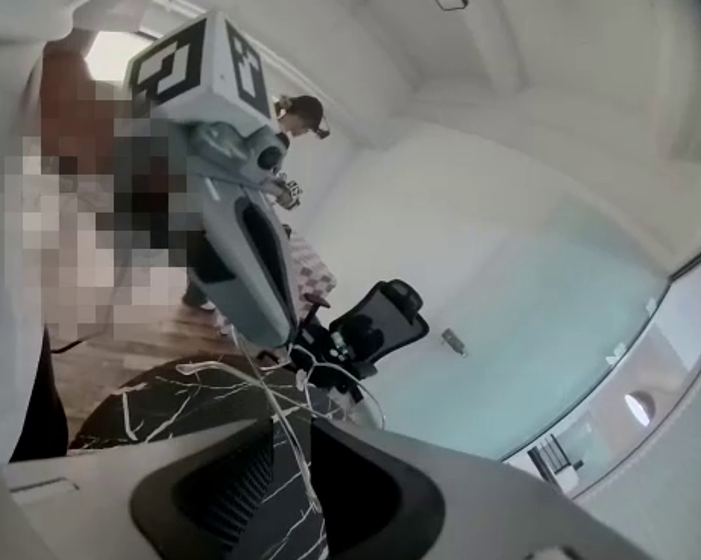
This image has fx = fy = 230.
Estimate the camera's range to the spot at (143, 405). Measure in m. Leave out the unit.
0.29
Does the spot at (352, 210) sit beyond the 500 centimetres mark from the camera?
no
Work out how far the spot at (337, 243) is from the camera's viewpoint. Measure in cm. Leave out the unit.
250
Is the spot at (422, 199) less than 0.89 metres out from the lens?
no
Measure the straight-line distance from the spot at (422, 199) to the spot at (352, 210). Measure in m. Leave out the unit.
0.77
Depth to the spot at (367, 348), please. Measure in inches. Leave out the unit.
61
